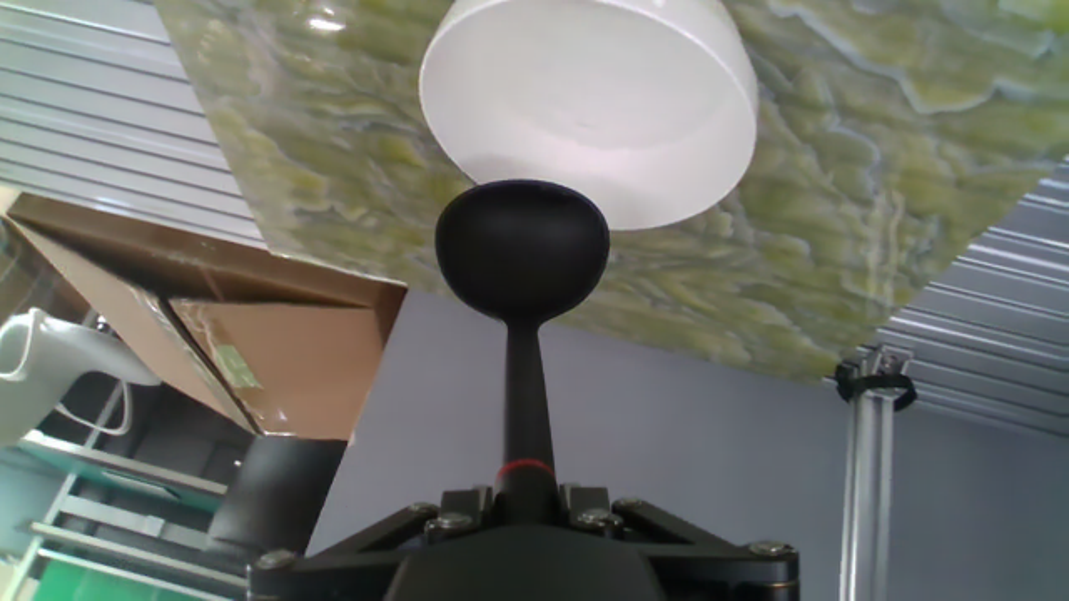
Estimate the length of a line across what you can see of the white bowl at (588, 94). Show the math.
Physical size ≈ 18.1 cm
Edges: (425, 115), (755, 115)
Size in pixels = 755 − 425 = 330 px
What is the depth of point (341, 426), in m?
1.726
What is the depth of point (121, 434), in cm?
391.7
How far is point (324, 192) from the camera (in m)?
0.692
